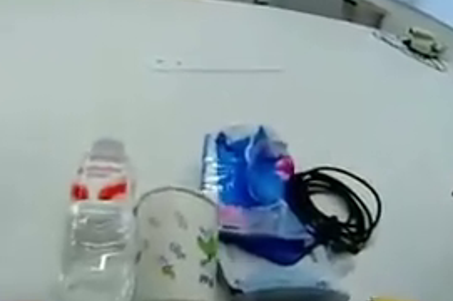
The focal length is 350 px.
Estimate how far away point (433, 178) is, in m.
0.499
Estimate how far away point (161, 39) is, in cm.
70.7
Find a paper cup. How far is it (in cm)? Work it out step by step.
Position in the image: (174, 218)
Opposite edges: (137, 252), (217, 254)
Span in pixels = sqrt((217 - 137)**2 + (254 - 252)**2) = 80 px
Real span ~ 5.4 cm
Depth = focal length * real span / span in pixels = 350 * 5.4 / 80 = 23.6 cm
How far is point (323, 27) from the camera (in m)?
1.268
